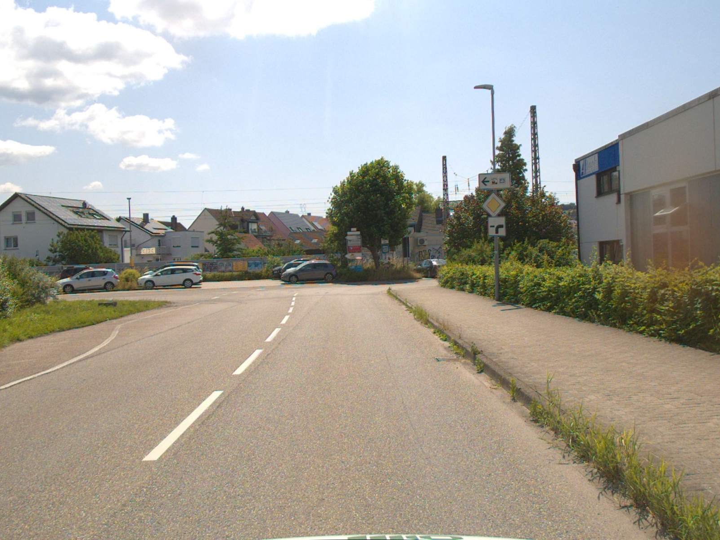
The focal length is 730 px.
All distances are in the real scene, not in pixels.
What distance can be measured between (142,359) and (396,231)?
43.2 metres

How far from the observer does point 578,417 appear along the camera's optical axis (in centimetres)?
615

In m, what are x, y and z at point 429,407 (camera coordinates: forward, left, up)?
(7.75, -0.74, -1.40)

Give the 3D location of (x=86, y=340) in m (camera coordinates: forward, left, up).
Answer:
(18.19, 6.82, -1.68)

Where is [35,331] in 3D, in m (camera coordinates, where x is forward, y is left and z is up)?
(21.08, 9.37, -1.68)

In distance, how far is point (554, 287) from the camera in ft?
56.3

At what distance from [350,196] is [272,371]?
46.1 metres

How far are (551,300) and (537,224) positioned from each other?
1976cm

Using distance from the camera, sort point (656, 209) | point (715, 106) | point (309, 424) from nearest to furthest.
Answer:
point (309, 424) < point (715, 106) < point (656, 209)

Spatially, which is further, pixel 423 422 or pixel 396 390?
pixel 396 390

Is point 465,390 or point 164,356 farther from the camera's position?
point 164,356

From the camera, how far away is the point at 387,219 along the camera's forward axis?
54902mm

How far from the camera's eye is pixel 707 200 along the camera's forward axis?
1543 cm

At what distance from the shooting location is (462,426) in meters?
7.01

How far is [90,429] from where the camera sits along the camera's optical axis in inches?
284

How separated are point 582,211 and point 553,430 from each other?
29528 millimetres

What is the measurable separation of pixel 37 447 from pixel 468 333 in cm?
874

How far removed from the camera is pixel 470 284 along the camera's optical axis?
29411mm

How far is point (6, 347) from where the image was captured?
17818 millimetres

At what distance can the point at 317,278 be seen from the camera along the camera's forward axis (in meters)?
54.3

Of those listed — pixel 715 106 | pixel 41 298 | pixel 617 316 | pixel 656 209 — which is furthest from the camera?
pixel 41 298

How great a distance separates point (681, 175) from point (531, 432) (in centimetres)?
1176

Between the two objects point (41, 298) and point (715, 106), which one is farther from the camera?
point (41, 298)
